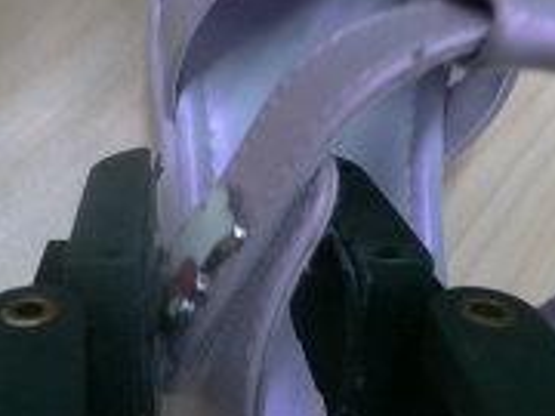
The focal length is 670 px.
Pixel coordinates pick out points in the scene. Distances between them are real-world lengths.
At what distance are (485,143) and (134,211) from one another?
0.336ft

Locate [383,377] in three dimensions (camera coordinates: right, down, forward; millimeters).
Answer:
(11, 19, 80)

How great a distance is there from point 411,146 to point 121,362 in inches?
2.26

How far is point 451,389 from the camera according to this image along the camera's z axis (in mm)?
69

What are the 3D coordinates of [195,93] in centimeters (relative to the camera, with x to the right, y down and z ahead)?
(-1.4, -1.9, 10.9)

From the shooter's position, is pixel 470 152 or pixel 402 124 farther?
pixel 470 152

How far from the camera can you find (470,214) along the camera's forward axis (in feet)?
0.504

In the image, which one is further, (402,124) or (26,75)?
(26,75)

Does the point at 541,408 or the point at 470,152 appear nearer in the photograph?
the point at 541,408

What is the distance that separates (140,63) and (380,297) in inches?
3.43

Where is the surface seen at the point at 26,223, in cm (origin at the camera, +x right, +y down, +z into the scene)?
(-4.8, 0.3, 12.2)

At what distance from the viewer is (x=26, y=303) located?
0.225ft

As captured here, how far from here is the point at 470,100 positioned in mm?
120

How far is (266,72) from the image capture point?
0.114 metres

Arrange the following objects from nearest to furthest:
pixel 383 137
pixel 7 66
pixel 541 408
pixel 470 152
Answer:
pixel 541 408 → pixel 383 137 → pixel 7 66 → pixel 470 152

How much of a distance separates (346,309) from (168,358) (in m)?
0.022

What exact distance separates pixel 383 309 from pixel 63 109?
0.084m

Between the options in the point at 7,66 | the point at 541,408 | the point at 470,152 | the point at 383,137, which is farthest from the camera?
the point at 470,152

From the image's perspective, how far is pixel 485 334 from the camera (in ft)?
0.238

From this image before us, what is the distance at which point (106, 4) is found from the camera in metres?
0.145

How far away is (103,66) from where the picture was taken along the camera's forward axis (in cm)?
13.9

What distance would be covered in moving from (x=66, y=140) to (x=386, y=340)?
0.081 metres

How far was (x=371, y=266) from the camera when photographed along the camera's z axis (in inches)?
3.04
